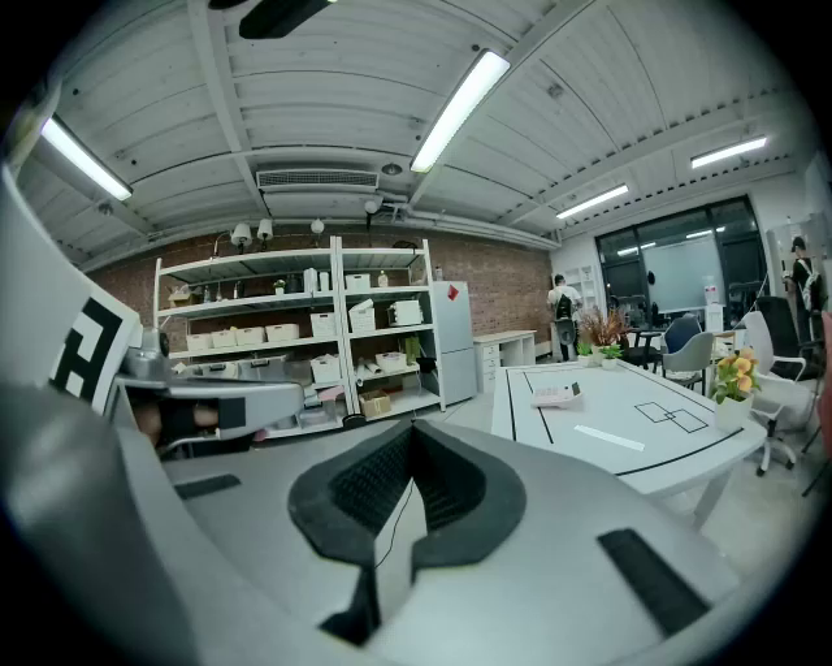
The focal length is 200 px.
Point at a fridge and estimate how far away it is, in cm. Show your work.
Location: (451, 306)
Edge pixels: (448, 281), (460, 400)
Span in pixels = sqrt((460 - 448)^2 + (400 - 281)^2) = 120 px
Physical span ≈ 145.4 cm
Depth = focal length * physical span / span in pixels = 200 * 145.4 / 120 = 242.3 cm
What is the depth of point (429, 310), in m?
2.20
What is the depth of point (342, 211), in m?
2.21
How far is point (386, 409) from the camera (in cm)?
191.6
